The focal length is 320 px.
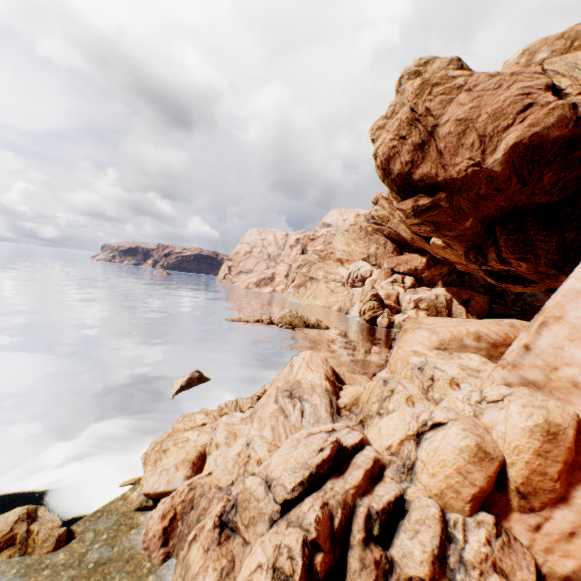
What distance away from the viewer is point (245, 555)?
7.21 m

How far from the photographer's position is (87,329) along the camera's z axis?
34.4 m

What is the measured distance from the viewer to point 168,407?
63.3 ft

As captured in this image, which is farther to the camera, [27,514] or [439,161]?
[439,161]

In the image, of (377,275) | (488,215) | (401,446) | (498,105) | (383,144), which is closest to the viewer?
(401,446)

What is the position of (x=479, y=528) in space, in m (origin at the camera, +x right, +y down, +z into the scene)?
(3.85, 4.87, 6.73)

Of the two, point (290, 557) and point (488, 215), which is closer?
point (290, 557)

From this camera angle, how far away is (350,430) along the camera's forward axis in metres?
8.83

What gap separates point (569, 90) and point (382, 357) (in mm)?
30928

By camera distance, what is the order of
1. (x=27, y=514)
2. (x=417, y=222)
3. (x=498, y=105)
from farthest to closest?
(x=417, y=222)
(x=498, y=105)
(x=27, y=514)

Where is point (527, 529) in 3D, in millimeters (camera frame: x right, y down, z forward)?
(4978, 5036, 6956)

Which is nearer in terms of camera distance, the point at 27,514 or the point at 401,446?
the point at 401,446

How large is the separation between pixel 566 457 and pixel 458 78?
128ft

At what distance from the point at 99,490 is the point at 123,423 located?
5.15 m

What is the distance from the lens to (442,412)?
838 centimetres

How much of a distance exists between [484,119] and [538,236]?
1391 centimetres

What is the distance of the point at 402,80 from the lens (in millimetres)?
46500

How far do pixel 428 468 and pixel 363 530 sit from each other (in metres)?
2.03

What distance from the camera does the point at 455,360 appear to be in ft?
34.0

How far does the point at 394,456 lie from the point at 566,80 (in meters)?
38.7

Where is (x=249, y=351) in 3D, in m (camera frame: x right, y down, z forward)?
(-4.42, 6.50, 34.01)

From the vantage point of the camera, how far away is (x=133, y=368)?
2481 centimetres

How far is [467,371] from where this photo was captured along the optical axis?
9272 mm
